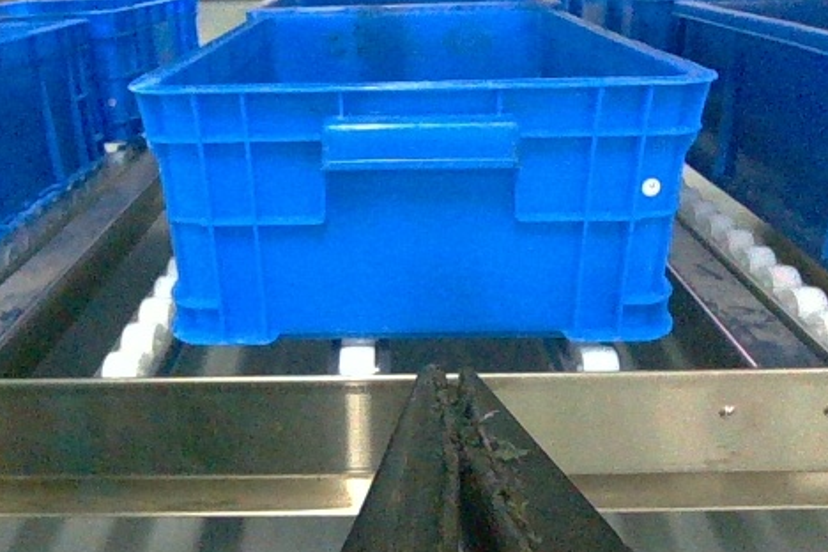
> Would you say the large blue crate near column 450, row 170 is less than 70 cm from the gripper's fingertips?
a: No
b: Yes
b
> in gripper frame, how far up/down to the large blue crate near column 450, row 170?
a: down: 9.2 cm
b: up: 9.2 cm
a
